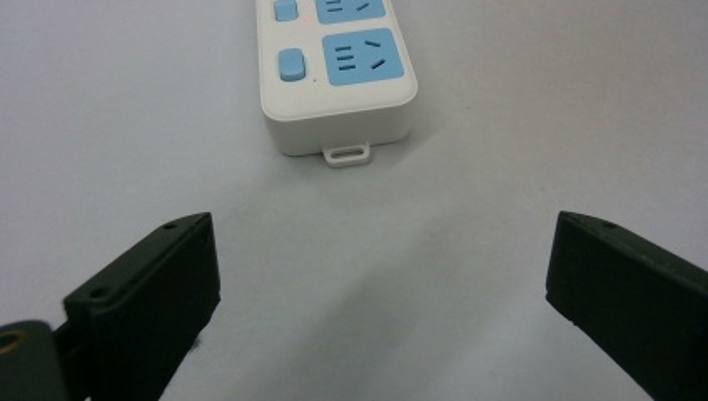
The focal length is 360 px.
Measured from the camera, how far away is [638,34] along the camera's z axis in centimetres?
21.6

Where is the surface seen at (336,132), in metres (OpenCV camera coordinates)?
(-0.007, -0.030, 0.165)

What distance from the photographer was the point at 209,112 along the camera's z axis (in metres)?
0.20

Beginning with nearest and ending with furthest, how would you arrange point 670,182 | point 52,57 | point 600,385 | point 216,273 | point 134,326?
point 134,326, point 216,273, point 600,385, point 670,182, point 52,57

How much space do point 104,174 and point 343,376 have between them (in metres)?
0.15

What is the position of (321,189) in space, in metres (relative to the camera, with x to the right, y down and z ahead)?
(-0.014, -0.005, 0.169)

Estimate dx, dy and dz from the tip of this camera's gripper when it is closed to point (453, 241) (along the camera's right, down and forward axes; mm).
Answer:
(33, 11, 43)

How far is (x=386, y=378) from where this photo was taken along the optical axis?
13.0 centimetres

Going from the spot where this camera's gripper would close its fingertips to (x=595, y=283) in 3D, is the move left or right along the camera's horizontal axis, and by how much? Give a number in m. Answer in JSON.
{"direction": "right", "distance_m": 0.042}

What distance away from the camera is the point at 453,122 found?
0.611 feet

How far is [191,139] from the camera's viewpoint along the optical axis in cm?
18.6

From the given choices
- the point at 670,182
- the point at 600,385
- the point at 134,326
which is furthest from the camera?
the point at 670,182

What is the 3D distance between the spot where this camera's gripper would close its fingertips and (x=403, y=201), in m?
0.05

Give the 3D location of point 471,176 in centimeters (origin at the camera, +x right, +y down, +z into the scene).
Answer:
(5.6, -1.1, 17.1)

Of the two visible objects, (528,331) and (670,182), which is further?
(670,182)

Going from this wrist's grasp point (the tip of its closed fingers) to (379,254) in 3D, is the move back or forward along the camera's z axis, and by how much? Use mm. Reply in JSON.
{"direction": "forward", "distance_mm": 41}

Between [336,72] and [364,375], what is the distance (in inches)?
5.01

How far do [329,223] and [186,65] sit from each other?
13.6cm

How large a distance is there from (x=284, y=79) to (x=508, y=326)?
14.0cm

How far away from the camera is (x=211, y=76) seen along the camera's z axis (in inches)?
8.19

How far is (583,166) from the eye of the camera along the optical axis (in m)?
0.17

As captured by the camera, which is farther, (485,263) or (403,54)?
(403,54)

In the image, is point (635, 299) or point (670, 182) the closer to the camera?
point (635, 299)

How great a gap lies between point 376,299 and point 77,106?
196 mm

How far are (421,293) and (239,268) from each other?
7.6 centimetres

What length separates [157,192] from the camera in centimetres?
17.2

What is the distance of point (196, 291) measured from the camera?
8.2cm
